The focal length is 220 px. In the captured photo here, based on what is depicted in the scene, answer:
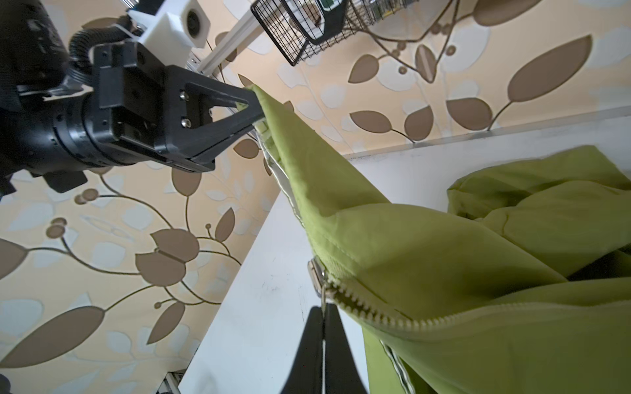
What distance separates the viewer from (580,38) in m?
0.32

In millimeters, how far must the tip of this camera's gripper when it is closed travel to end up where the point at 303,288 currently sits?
448

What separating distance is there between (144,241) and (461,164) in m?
0.80

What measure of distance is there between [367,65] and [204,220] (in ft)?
2.05

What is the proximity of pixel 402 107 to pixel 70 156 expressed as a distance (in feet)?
1.79

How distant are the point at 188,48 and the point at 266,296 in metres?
0.52

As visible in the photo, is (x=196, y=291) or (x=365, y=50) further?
(x=196, y=291)

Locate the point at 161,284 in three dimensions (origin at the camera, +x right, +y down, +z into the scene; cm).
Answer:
(-45.4, 24.2, 61.5)

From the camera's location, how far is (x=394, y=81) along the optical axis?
19.00 inches

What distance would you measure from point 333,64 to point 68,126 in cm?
45.7

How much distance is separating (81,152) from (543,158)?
23.72 inches

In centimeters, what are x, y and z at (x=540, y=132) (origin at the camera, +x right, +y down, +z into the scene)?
(39.2, -10.1, 39.9)

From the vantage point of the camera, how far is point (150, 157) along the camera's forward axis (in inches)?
7.41

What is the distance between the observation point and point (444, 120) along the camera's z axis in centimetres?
50.6

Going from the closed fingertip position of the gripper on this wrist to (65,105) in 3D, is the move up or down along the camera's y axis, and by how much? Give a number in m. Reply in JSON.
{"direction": "up", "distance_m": 0.116}

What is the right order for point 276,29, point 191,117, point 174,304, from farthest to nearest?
1. point 174,304
2. point 276,29
3. point 191,117

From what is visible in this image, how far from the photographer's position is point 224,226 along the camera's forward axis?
2.453 ft

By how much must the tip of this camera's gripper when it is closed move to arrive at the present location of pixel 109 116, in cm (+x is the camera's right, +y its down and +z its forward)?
(-14.8, -10.0, 5.8)

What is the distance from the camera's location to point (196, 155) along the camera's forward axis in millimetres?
188

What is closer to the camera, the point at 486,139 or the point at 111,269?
the point at 486,139

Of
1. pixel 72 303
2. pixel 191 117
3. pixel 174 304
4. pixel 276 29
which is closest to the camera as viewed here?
pixel 191 117

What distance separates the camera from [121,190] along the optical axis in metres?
0.56

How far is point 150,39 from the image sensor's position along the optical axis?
0.19 m

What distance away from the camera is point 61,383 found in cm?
48.3

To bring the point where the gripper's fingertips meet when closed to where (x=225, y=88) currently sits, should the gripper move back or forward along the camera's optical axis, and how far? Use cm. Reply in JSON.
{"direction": "forward", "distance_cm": 9.1}

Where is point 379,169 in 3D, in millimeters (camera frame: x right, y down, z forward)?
(149, -57, 591)

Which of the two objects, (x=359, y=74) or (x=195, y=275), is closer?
(x=359, y=74)
